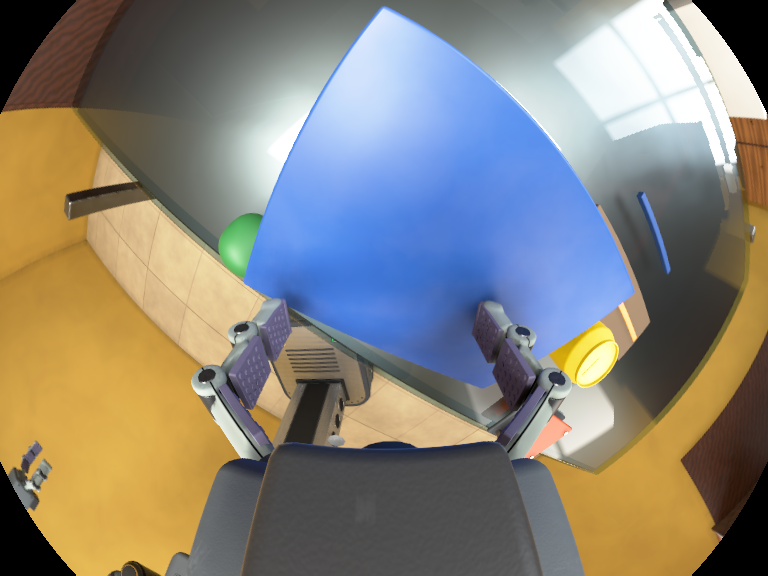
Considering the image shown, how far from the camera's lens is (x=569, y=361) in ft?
0.601

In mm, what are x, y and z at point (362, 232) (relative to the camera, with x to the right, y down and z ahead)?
(-10, -25, 112)

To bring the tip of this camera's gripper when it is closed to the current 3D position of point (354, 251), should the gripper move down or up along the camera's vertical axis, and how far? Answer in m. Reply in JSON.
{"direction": "up", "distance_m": 0.034}

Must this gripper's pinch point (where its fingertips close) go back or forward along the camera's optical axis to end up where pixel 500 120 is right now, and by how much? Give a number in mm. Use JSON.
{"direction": "back", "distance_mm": 67}

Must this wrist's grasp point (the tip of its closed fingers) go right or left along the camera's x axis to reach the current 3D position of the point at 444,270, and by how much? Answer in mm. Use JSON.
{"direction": "right", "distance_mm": 31}

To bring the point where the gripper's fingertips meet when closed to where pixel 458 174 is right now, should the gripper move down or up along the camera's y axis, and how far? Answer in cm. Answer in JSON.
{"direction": "up", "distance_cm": 6.1}

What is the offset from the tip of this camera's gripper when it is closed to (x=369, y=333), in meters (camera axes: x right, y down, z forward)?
(-0.009, 0.014, 0.024)

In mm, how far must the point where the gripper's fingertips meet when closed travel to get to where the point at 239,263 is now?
138

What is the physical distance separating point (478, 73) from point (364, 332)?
0.498 ft

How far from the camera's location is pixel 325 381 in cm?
99.4

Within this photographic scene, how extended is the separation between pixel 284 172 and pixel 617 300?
0.712 feet

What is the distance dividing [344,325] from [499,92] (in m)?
0.149

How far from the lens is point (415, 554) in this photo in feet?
0.048

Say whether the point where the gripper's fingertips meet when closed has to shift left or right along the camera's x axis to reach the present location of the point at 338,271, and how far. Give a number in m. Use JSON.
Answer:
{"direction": "left", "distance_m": 0.023}

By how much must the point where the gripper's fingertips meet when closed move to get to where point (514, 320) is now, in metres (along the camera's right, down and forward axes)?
(0.083, 0.004, 0.006)

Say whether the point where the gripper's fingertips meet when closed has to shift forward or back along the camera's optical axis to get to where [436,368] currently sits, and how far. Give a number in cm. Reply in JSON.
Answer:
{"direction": "forward", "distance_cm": 5.0}

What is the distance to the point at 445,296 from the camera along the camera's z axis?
0.444ft

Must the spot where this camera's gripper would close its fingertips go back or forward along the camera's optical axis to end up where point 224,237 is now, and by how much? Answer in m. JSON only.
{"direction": "forward", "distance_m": 0.049}

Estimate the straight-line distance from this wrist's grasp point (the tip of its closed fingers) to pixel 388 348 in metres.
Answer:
0.044

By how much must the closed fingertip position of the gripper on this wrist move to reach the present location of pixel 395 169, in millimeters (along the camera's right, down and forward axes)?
(5, -62, -48)
